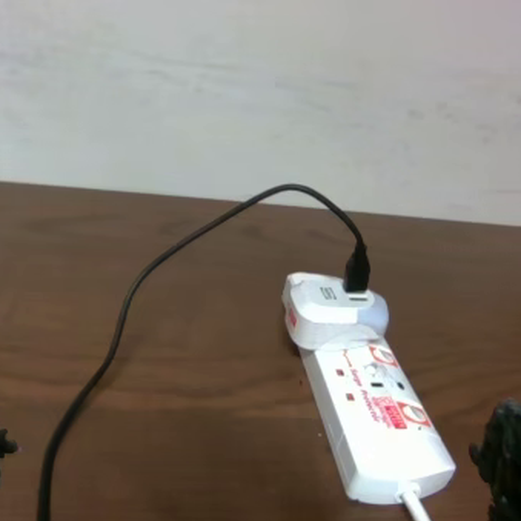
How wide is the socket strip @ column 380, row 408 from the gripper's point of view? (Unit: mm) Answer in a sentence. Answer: From the image, the width of the socket strip @ column 380, row 408 is estimated at 64 mm.
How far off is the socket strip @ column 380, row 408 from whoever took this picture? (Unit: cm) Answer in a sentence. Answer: In this image, the depth of the socket strip @ column 380, row 408 is roughly 30.9 cm.
